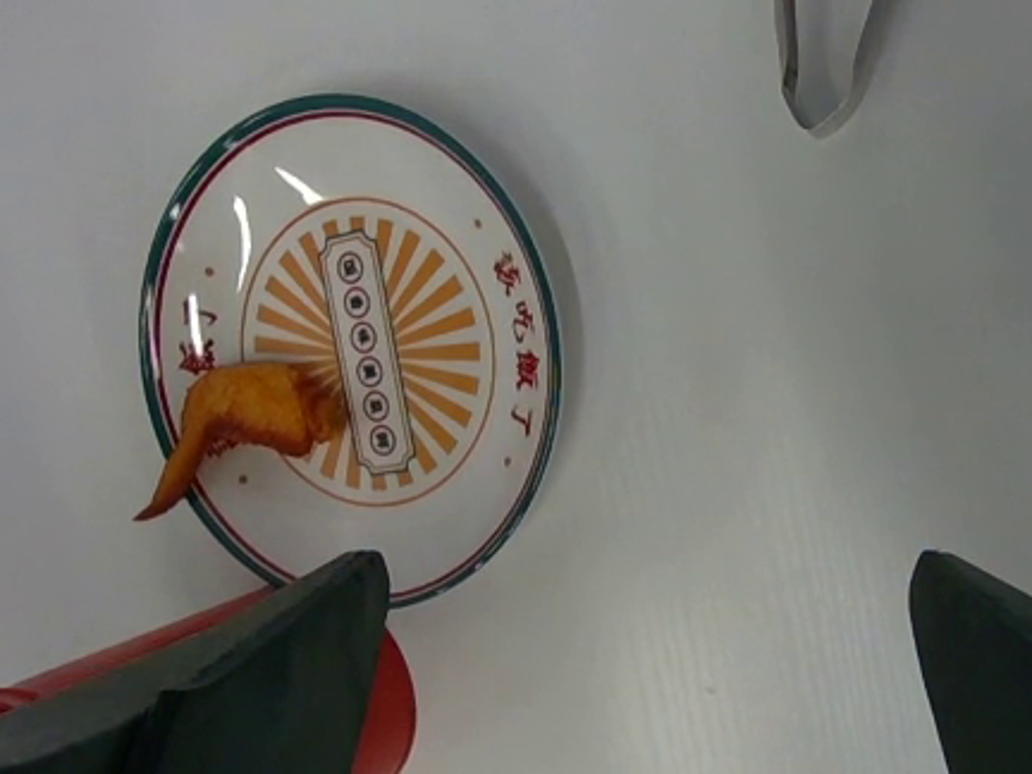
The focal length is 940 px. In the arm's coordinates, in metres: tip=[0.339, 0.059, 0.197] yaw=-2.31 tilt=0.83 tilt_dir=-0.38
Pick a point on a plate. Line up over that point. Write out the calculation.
Plate: at (338, 237)
Where the gripper would land: (848, 449)
Offset right in the image ≈ -0.202 m
Offset up in the image ≈ 0.080 m
Image right, in the arm's axes = (cos(yaw), sin(yaw)) = (cos(-2.31), sin(-2.31)) = (-0.674, -0.739)
Image up, in the arm's axes = (-sin(yaw), cos(yaw)) = (0.739, -0.674)
Move = offset right × image right + offset up × image up = -0.202 × (-0.674, -0.739) + 0.080 × (0.739, -0.674) = (0.195, 0.095) m
Goal = tip + move = (0.339, 0.059) + (0.195, 0.095) = (0.534, 0.154) m
Length of the move = √(0.195² + 0.095²) = 0.217 m
Lined up to begin with (within 0.02 m)? 0.217 ≥ 0.02, so no
